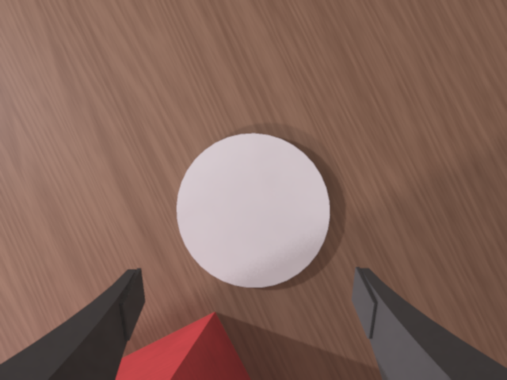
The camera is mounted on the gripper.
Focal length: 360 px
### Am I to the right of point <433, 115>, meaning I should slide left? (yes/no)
no

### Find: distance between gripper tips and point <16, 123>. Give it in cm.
19.9 cm

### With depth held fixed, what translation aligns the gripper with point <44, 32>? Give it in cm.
12.5 cm to the left, 8.0 cm up

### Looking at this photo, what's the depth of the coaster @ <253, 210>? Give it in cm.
20.7 cm

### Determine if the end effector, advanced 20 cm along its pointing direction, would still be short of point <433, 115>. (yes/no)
no

